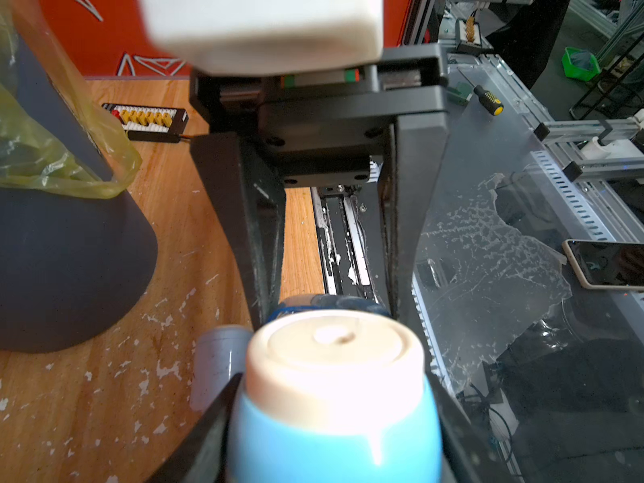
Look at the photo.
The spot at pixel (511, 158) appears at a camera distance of 52.1 centimeters.
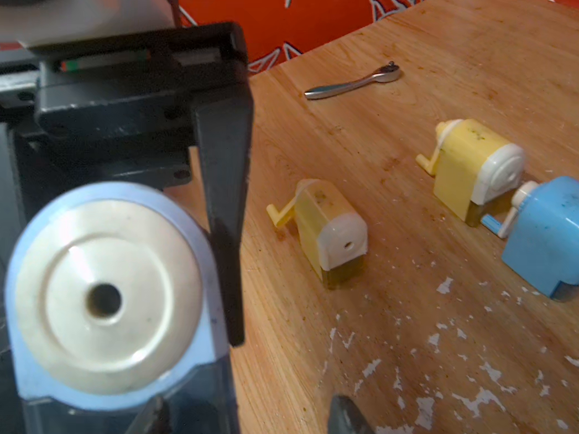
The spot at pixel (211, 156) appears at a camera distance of 11.5 centimeters.
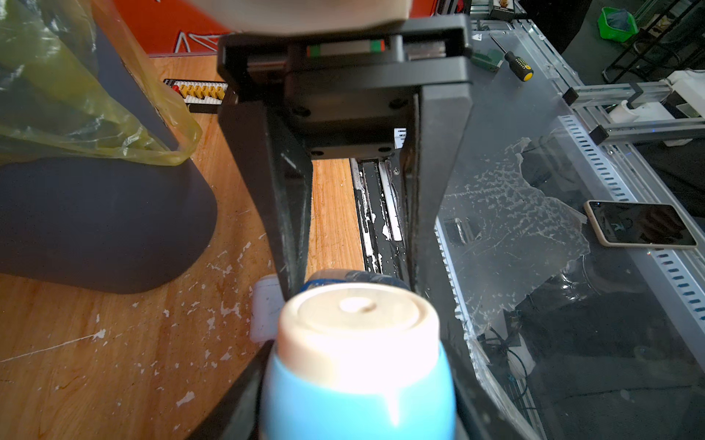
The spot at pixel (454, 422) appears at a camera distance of 6.5 centimeters.
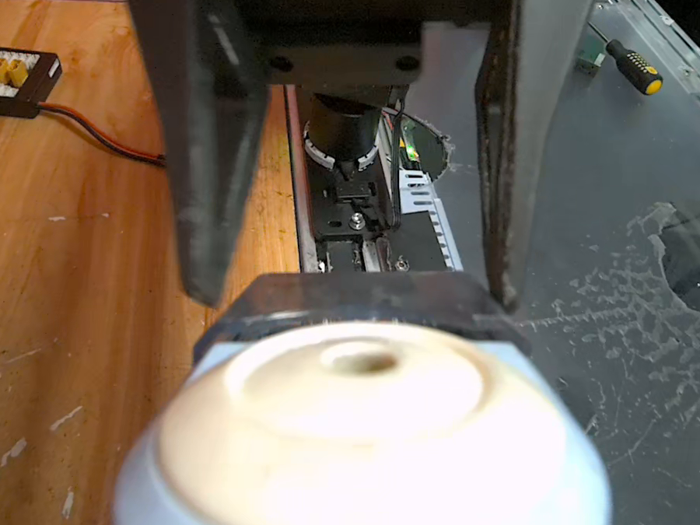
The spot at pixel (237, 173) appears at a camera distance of 13.0 centimeters.
